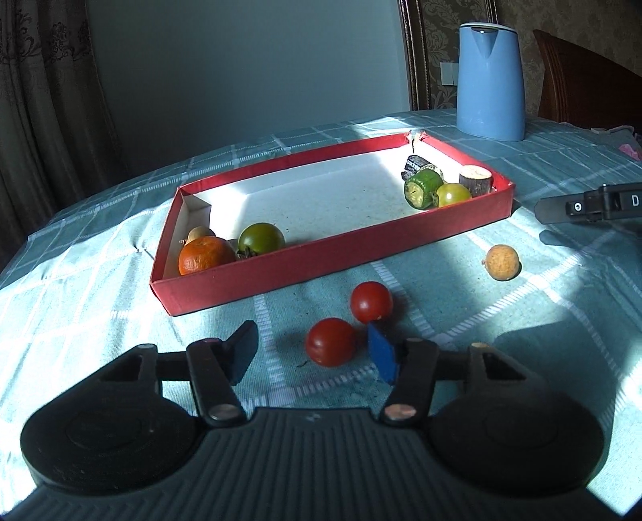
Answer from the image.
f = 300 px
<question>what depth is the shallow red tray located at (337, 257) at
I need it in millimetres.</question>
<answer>I'd say 206 mm.</answer>
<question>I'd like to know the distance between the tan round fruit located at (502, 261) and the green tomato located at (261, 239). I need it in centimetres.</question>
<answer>Best guess: 17.0 cm.</answer>
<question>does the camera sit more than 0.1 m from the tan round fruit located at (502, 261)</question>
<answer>Yes.</answer>
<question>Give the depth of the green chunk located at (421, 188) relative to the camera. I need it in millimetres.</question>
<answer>About 256 mm from the camera.</answer>
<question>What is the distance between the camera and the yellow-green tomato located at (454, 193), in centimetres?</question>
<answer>Approximately 23.3 cm.</answer>
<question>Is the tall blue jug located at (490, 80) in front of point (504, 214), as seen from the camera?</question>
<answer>No.</answer>
